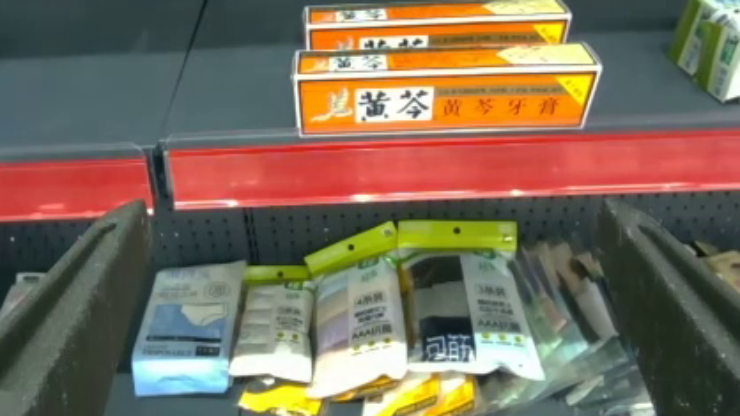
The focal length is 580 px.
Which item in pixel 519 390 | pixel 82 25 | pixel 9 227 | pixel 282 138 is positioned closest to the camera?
pixel 282 138

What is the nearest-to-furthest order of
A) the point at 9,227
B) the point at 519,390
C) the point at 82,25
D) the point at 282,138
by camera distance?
the point at 282,138, the point at 82,25, the point at 519,390, the point at 9,227

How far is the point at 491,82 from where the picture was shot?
360 mm

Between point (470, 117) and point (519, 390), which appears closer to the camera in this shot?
point (470, 117)

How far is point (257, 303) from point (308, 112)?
457 mm

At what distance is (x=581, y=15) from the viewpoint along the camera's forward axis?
1.798ft

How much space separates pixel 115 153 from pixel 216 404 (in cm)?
43.0

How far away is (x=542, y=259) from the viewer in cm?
83.8

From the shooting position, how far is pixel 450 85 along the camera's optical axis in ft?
1.18

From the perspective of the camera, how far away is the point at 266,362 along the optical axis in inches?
27.28

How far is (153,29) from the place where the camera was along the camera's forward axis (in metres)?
0.52

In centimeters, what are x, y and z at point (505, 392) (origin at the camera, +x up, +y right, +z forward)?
(-21.2, 15.4, 66.6)

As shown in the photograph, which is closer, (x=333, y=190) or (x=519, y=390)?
(x=333, y=190)

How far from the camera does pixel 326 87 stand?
1.155ft

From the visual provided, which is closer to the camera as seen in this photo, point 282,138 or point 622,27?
point 282,138

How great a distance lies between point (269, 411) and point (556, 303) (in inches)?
15.72

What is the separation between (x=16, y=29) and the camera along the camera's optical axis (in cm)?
52.3

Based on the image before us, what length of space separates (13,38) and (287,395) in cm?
48.4

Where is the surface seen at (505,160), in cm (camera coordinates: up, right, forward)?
(3.0, 8.6, 38.5)

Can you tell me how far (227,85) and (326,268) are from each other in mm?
404

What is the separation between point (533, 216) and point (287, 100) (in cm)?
54.1

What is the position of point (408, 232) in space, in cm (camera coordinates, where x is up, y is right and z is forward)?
(-3.5, 4.9, 77.5)

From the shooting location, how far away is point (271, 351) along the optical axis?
0.70m
